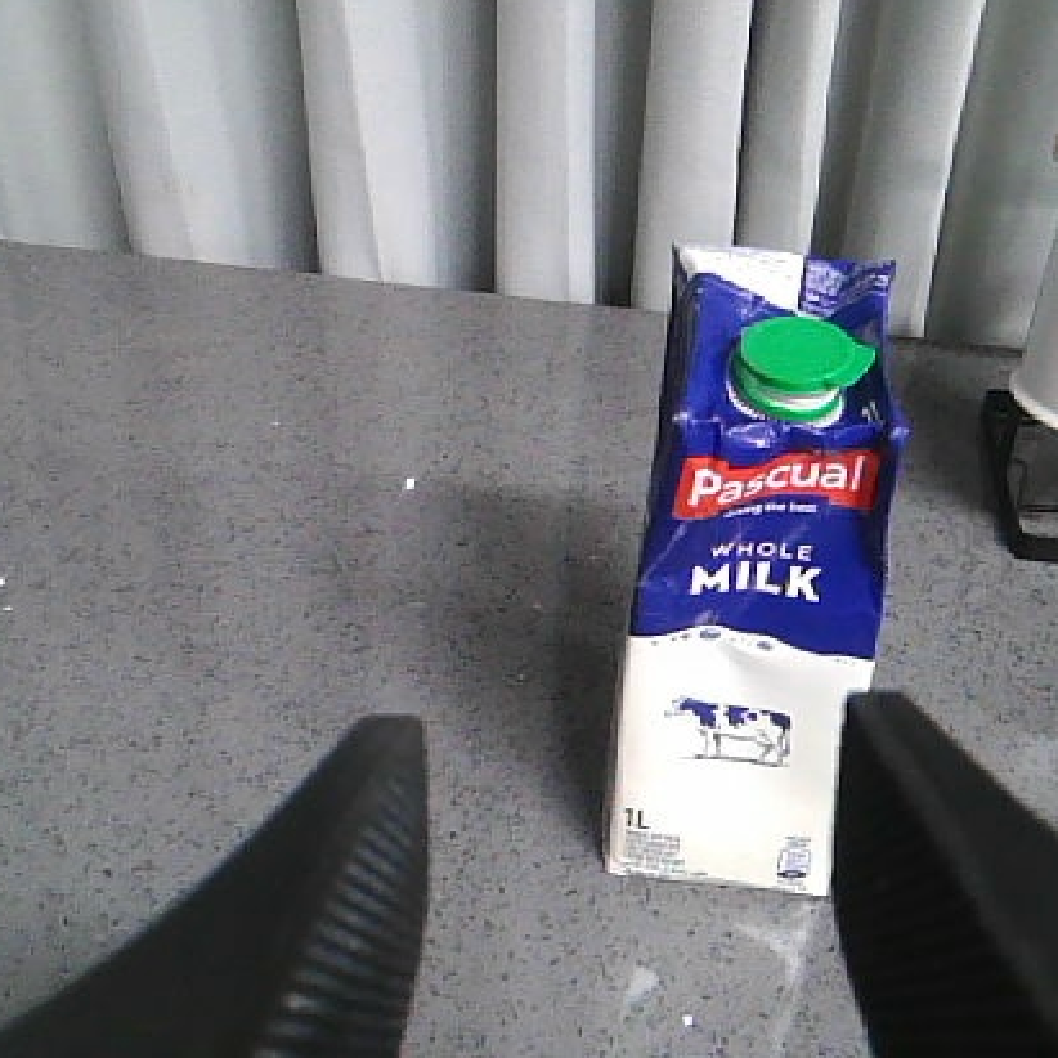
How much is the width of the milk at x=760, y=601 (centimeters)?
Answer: 6.8
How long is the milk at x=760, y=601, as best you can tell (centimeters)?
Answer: 20.5
